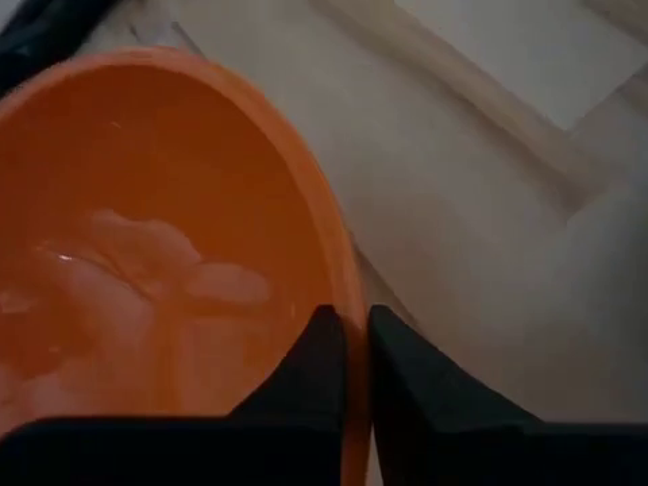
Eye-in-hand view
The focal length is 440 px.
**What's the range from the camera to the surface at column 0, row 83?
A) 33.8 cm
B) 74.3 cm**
A)

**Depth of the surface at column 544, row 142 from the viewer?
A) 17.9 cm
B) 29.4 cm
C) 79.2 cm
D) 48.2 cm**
A)

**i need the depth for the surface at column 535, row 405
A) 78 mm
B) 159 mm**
B)

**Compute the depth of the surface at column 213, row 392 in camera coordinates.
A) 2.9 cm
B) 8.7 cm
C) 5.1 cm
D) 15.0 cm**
D)

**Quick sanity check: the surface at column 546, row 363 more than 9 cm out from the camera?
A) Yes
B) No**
A)

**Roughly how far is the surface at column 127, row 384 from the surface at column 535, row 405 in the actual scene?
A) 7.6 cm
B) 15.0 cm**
B)

